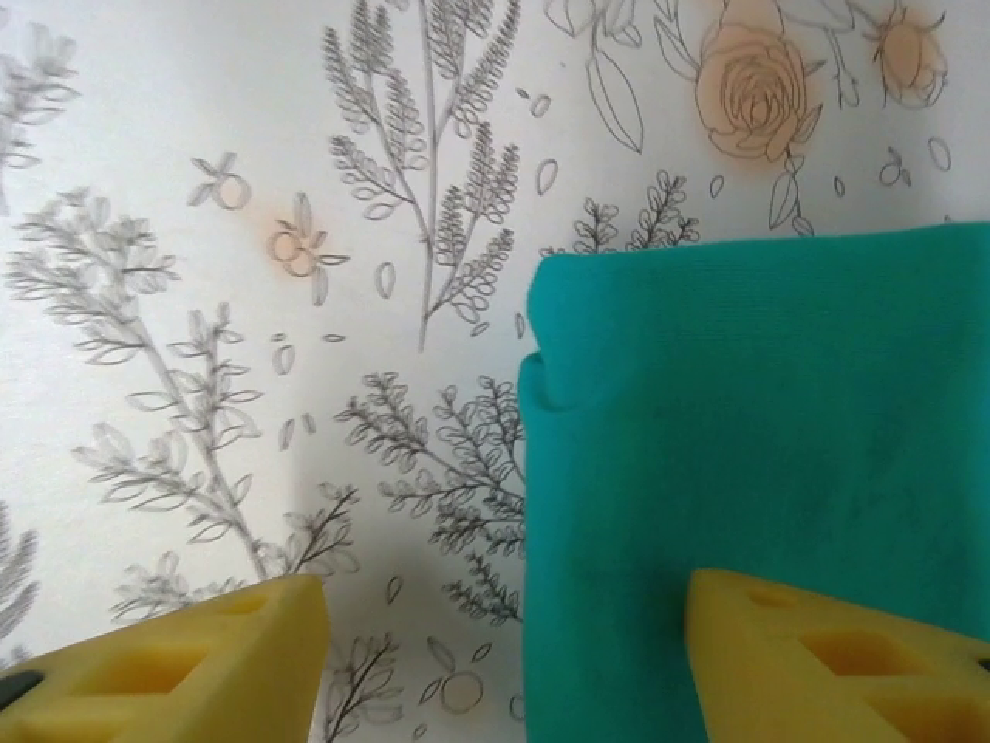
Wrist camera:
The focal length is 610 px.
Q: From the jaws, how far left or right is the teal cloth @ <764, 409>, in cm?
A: 4.4 centimeters to the right, approximately.
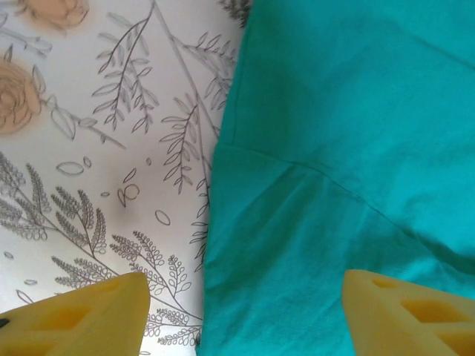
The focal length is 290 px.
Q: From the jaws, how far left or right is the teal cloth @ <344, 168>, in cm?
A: 5.0 centimeters to the right, approximately.
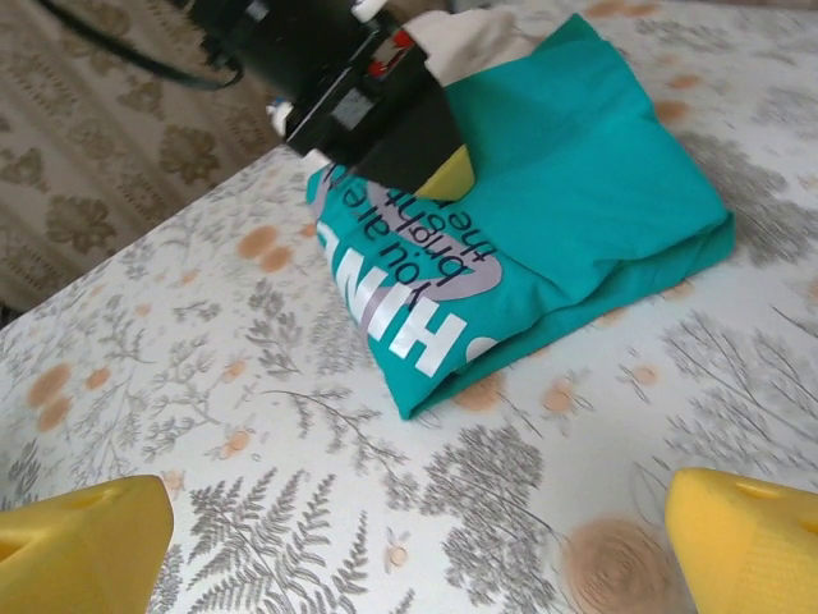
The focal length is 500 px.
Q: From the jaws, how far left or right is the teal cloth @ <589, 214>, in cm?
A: 8.9 centimeters to the right, approximately.
